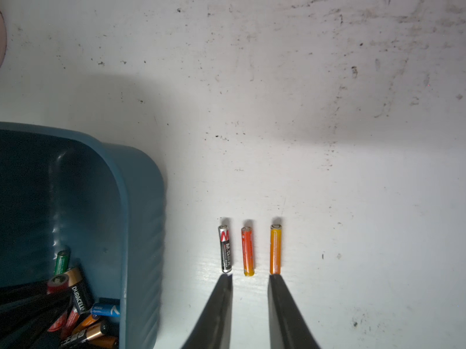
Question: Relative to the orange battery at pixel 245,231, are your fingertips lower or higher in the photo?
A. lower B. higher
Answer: A.

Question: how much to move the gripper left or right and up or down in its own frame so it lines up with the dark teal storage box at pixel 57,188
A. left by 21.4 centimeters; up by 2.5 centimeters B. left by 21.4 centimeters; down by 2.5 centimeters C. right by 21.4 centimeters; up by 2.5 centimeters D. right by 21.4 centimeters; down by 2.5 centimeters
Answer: B.

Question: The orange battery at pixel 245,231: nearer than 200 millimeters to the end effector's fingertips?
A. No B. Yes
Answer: B.

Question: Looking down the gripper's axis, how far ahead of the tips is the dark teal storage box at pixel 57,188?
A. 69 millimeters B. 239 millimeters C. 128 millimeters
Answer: C.

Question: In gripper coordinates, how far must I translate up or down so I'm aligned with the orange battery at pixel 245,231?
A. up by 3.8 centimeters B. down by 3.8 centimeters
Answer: B.

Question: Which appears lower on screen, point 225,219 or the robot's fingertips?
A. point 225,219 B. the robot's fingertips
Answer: B.

